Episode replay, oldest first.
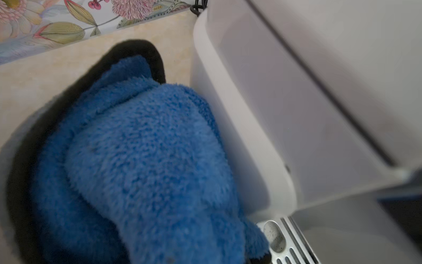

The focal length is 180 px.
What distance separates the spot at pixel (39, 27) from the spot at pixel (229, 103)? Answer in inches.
16 inches
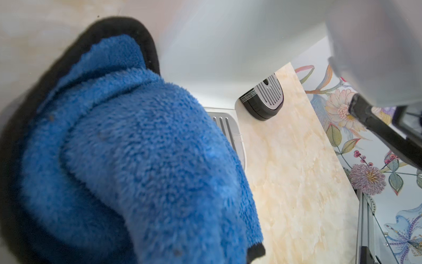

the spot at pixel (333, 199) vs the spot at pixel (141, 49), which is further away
the spot at pixel (333, 199)
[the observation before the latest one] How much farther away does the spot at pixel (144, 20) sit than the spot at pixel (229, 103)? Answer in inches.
13 inches
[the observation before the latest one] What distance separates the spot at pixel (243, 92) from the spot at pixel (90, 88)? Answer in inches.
2 inches
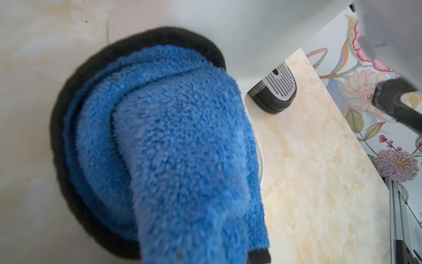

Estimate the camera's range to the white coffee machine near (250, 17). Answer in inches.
3 inches
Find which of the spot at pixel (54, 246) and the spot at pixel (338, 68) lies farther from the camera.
the spot at pixel (338, 68)
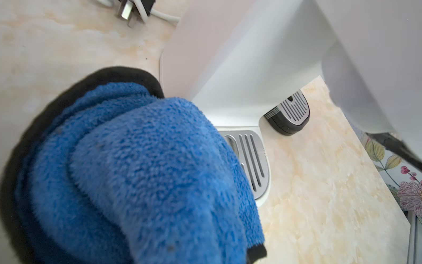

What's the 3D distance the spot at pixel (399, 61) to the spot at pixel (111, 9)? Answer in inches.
10 inches
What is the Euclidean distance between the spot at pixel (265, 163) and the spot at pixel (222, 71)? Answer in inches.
5 inches
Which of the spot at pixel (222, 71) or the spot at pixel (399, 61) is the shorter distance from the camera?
the spot at pixel (399, 61)
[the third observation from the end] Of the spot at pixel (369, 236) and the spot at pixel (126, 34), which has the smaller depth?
the spot at pixel (126, 34)
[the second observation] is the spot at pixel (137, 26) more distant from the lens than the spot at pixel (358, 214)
no
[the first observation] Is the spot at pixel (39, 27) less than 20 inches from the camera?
yes
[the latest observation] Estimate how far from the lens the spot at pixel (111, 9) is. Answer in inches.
8 inches
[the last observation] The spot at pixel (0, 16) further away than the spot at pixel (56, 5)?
no
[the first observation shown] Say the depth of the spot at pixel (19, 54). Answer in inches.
12 inches
